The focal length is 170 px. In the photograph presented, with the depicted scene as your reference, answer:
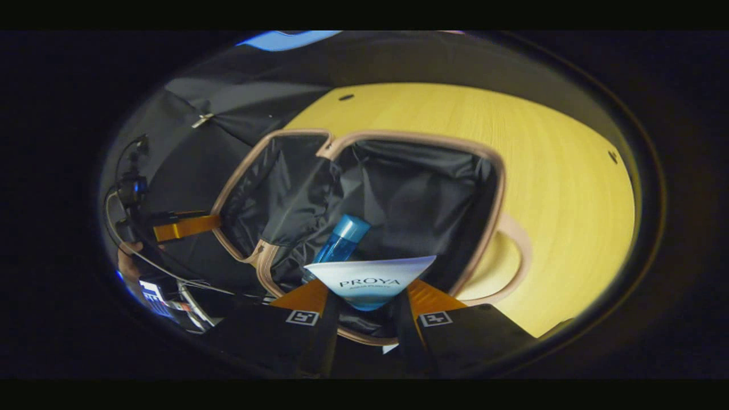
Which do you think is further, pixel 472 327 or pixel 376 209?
pixel 376 209

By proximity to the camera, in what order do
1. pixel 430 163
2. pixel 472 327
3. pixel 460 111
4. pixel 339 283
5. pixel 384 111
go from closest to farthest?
pixel 472 327, pixel 339 283, pixel 430 163, pixel 460 111, pixel 384 111

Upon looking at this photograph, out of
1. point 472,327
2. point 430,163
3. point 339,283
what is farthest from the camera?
point 430,163

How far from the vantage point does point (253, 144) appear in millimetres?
496

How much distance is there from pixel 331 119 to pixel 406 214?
38.5cm

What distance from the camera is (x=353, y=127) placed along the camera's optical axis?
0.37 m

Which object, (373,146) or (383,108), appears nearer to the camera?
(373,146)

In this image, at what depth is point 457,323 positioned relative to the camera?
6.1cm

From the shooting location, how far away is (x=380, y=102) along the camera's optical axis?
1.235 feet

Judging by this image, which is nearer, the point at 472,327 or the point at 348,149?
the point at 472,327

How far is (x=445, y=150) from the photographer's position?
0.639ft

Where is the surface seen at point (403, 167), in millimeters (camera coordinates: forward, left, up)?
(255, -60, 92)

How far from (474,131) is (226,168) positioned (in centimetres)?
87.3

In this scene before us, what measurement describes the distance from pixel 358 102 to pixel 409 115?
0.599 feet

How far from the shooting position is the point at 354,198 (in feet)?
0.91

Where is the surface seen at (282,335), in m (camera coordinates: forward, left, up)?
(0.051, 0.038, -0.060)

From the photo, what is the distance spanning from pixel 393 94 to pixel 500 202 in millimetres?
476

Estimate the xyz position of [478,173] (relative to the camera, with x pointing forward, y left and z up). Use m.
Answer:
(0.185, -0.153, 0.069)

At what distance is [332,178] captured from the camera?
26.7cm

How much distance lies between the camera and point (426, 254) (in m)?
0.22

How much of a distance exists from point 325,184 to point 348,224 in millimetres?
84

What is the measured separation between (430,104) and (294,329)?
0.52 meters

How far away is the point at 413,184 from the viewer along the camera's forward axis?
251 mm
